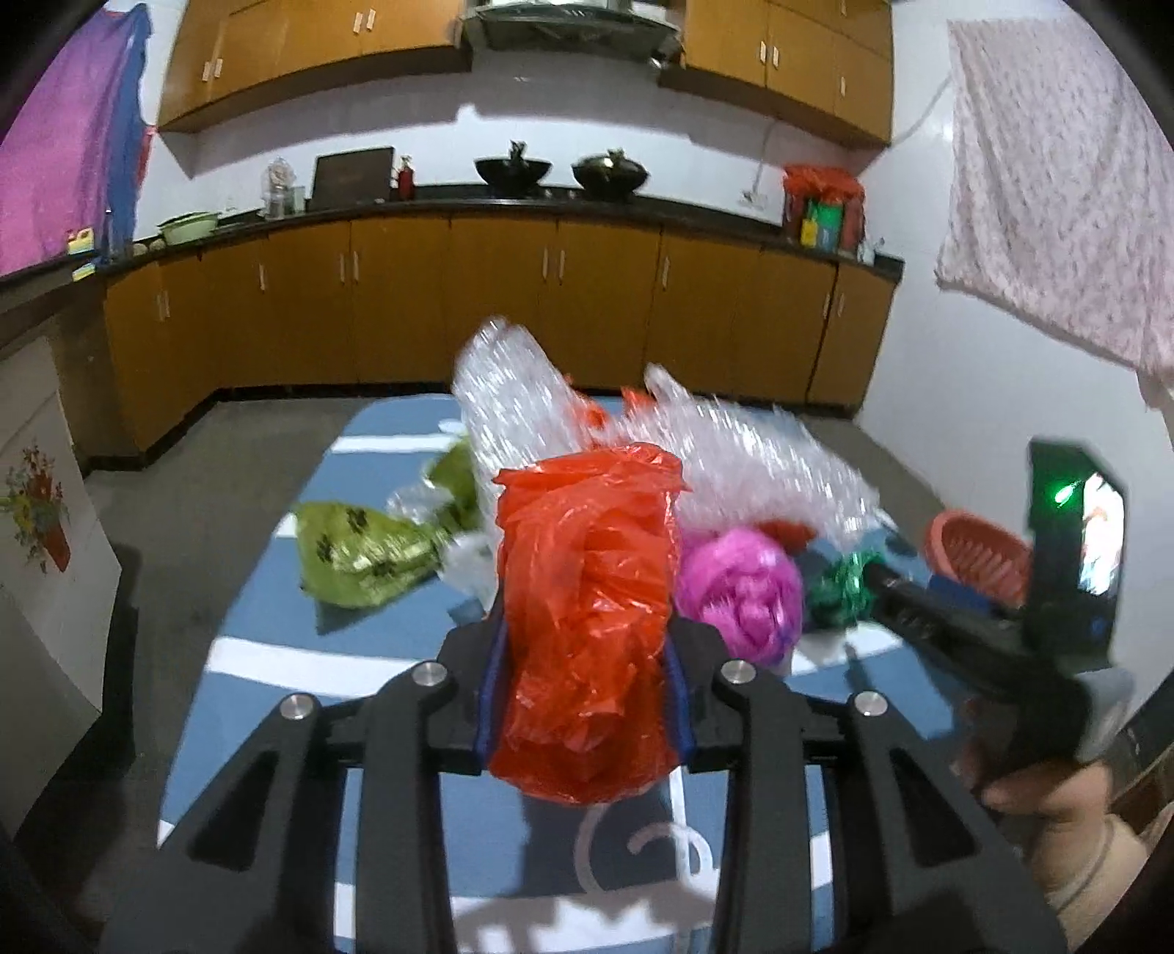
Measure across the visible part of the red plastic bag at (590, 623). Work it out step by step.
Actual size ≈ 3.5 cm
Edge pixels: (507, 622), (666, 625)
Size in the image = √((666 − 507)² + (625 − 622)²) = 159 px
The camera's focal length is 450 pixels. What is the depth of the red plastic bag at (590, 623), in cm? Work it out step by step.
Distance = focal length × actual size / size in the image = 450 × 3.5 / 159 = 9.9 cm
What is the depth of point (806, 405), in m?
1.995
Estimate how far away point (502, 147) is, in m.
1.634
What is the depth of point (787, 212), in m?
1.815
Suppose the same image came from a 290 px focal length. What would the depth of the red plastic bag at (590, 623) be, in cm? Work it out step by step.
Distance = focal length × actual size / size in the image = 290 × 3.5 / 159 = 6.4 cm
